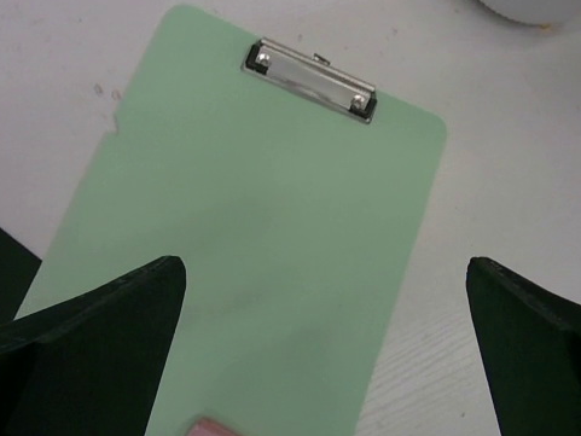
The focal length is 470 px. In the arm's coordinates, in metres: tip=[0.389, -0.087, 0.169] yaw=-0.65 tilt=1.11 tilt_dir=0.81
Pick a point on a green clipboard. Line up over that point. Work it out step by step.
Green clipboard: at (278, 243)
Spot straight below the gripper: (276, 292)
Gap right in the picture ~ 0.000 m
Gap up in the picture ~ 0.033 m
Picture right, in the arm's axes = (cos(yaw), sin(yaw)) = (cos(-0.65), sin(-0.65)) = (0.796, -0.605)
Picture up, in the arm's axes = (-sin(yaw), cos(yaw)) = (0.605, 0.796)
Move = gap right * picture right + gap up * picture up = 0.000 * (0.796, -0.605) + 0.033 * (0.605, 0.796) = (0.020, 0.026) m
New position = tip + move = (0.389, -0.087) + (0.020, 0.026) = (0.409, -0.061) m
Distance to move = sqrt(0.020**2 + 0.026**2) = 0.033 m
Lined up to begin with (within 0.02 m)? 0.033 >= 0.02, so no
